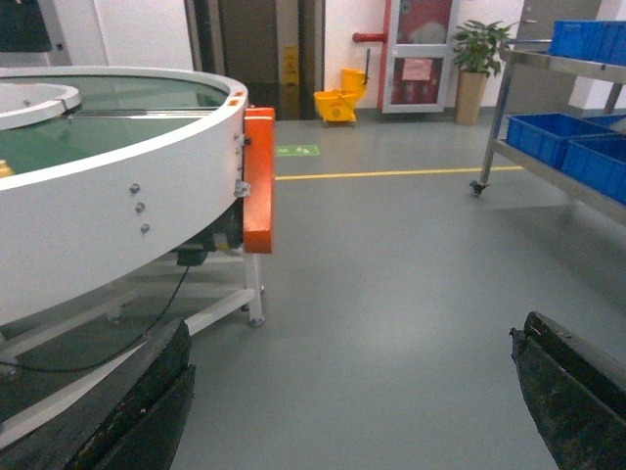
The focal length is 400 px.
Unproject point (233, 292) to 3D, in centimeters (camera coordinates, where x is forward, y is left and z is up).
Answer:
(149.7, 33.4, -18.4)

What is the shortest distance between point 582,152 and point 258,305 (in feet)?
5.30

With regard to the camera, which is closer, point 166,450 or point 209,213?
point 166,450

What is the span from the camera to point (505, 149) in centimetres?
233.5

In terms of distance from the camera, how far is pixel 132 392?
7.3 cm

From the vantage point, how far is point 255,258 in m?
1.44

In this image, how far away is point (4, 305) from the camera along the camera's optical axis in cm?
66.4

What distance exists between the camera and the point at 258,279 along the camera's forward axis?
1499mm

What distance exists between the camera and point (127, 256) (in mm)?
800

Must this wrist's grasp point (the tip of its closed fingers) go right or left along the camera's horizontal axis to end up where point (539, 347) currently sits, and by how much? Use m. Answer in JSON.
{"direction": "right", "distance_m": 0.042}

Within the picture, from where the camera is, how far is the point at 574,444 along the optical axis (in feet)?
0.30

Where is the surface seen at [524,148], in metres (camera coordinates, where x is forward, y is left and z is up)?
(2.207, -1.139, 0.536)

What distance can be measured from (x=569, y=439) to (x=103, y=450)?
9.9 centimetres

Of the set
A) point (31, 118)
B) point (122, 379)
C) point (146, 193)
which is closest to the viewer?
point (122, 379)

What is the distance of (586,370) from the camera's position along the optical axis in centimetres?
7.8

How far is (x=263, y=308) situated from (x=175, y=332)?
158.4 cm

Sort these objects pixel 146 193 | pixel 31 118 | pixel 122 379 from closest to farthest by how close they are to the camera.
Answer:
1. pixel 122 379
2. pixel 146 193
3. pixel 31 118

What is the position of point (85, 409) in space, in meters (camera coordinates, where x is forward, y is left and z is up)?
(0.069, 0.042, -0.029)

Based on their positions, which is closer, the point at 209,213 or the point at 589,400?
the point at 589,400

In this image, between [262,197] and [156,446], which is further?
[262,197]

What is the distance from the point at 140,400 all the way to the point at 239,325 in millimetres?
1540

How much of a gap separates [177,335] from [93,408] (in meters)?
0.03

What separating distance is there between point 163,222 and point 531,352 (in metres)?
0.85

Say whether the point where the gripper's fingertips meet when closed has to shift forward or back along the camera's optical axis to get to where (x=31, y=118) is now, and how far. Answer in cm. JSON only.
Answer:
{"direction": "forward", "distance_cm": 98.5}

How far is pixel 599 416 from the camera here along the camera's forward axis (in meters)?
0.08

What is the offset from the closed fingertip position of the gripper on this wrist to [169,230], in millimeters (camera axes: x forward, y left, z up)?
(773, 344, 52)

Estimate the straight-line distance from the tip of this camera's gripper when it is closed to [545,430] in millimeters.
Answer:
51
